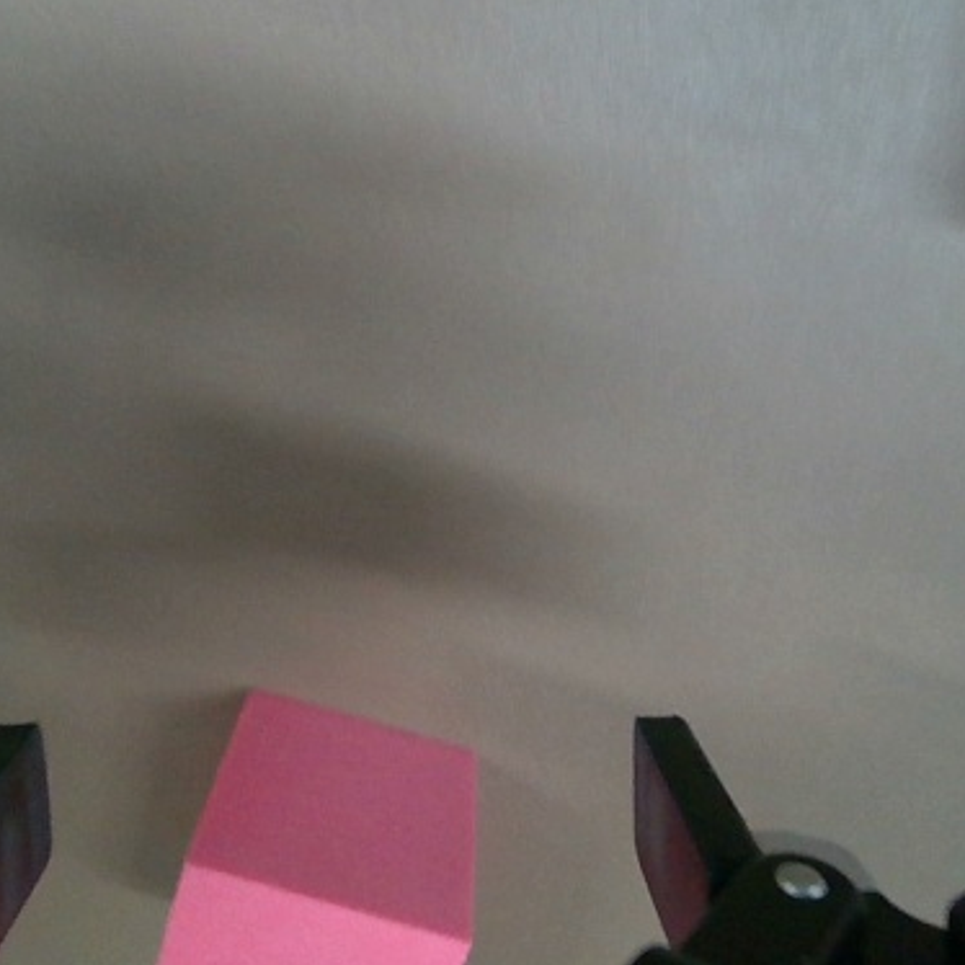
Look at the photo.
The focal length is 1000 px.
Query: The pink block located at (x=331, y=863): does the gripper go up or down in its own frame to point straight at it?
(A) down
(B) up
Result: (A)
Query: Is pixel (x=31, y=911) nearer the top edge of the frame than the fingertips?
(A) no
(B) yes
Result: (A)
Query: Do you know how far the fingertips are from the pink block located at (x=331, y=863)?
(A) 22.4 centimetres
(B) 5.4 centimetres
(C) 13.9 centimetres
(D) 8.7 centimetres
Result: (B)
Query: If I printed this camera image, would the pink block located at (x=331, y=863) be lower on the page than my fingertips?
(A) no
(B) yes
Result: (B)
